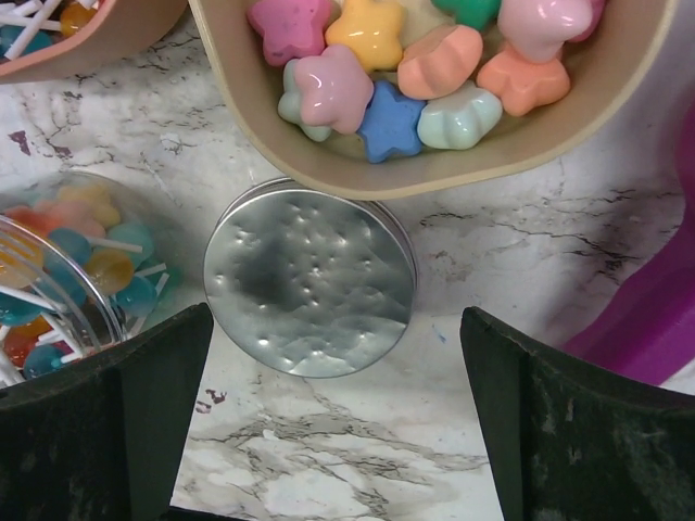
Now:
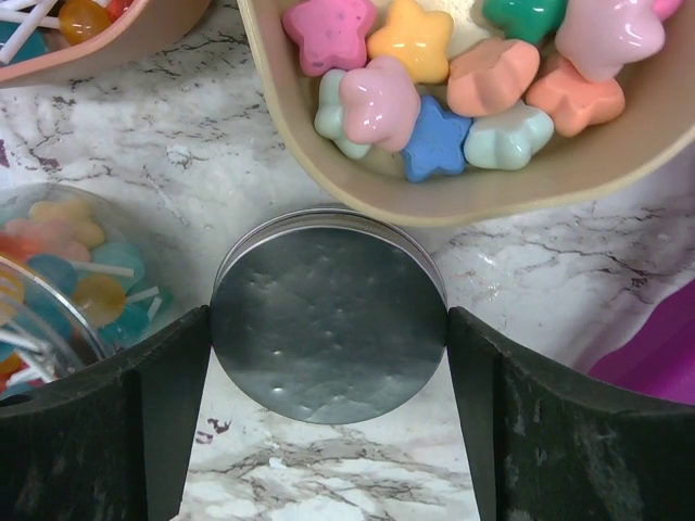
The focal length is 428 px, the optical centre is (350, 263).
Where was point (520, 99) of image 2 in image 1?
[469, 81]
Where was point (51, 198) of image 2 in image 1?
[66, 181]
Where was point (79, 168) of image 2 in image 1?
[87, 155]
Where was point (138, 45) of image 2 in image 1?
[119, 41]
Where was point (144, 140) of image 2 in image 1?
[141, 129]
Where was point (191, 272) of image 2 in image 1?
[185, 250]
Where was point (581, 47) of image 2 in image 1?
[517, 29]
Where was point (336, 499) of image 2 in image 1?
[326, 474]
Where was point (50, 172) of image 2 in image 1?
[63, 158]
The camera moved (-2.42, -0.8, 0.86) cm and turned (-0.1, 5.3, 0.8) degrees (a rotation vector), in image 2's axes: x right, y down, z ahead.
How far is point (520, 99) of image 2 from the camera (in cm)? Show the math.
Same point in image 1: (469, 81)
Lens distortion: small
Without the rotation = (469, 81) rotated by (0.1, -5.3, -0.8) degrees = (425, 83)
Disparity in x = 425 - 520 = -95 px
Pixels from centre = 425 - 350 = 75 px
Depth = (focal length * move right - pixels from centre * move ahead) / disparity = (428 * (-2.42) - 75 * 0.86) / (-95) = (-1035.76 - 64.5) / (-95) = -1100.26 / (-95) = 11.6 cm
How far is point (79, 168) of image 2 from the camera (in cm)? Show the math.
Same point in image 1: (87, 155)
Lens distortion: small
Without the rotation = (87, 155) rotated by (0.1, -5.3, -0.8) degrees = (27, 151)
Disparity in x = 27 - 79 = -52 px
Pixels from centre = 27 - 350 = -323 px
Depth = (focal length * move right - pixels from centre * move ahead) / disparity = (428 * (-2.42) - (-323) * 0.86) / (-52) = (-1035.76 - (-277.78)) / (-52) = -757.98 / (-52) = 14.6 cm
